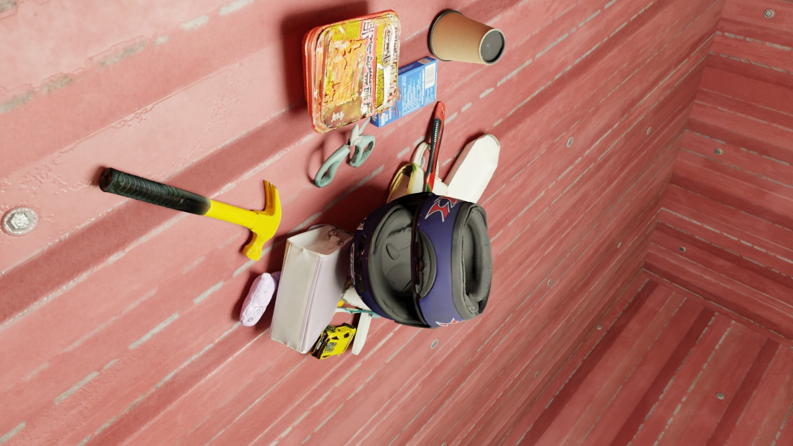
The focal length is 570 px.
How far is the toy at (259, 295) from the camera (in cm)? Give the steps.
Opposite edges: (275, 271), (248, 326)
Real span parallel to the image plane ≈ 10.7 cm
Span in the image = √((275 − 248)² + (326 − 271)²) = 61 px
Distance = focal length × real span ÷ span in the image = 570 × 10.7 ÷ 61 = 100.0 cm
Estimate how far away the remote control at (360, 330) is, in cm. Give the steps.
Opposite edges: (367, 312), (356, 355)
Real span parallel to the image plane ≈ 10.1 cm
Span in the image = √((367 − 356)² + (355 − 312)²) = 44 px
Distance = focal length × real span ÷ span in the image = 570 × 10.1 ÷ 44 = 130.8 cm
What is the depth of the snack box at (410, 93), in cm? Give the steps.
Opposite edges: (371, 122), (437, 60)
Real span parallel to the image plane ≈ 16.7 cm
Span in the image = √((437 − 371)² + (122 − 60)²) = 91 px
Distance = focal length × real span ÷ span in the image = 570 × 16.7 ÷ 91 = 104.6 cm
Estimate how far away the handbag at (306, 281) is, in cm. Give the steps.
Opposite edges: (326, 224), (301, 352)
Real span parallel to the image plane ≈ 23.9 cm
Span in the image = √((326 − 301)² + (352 − 224)²) = 130 px
Distance = focal length × real span ÷ span in the image = 570 × 23.9 ÷ 130 = 104.8 cm
